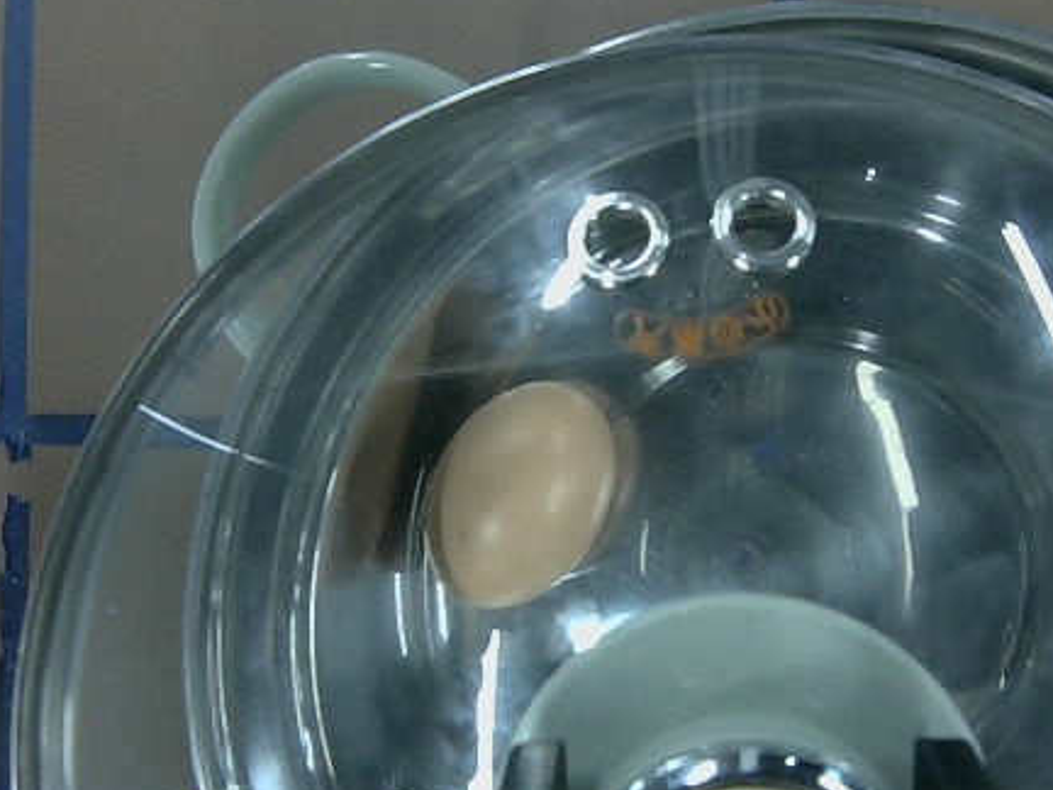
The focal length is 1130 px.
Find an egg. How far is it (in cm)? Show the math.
Location: (527, 474)
Edges: (468, 600), (575, 386)
Apparent size = √((575 - 468)² + (600 - 386)²) = 239 px
Physical size ≈ 5.4 cm
Depth = focal length × physical size / apparent size = 1130 × 5.4 / 239 = 25.5 cm
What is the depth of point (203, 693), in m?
0.214
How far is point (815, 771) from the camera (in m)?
0.139
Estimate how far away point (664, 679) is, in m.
0.157
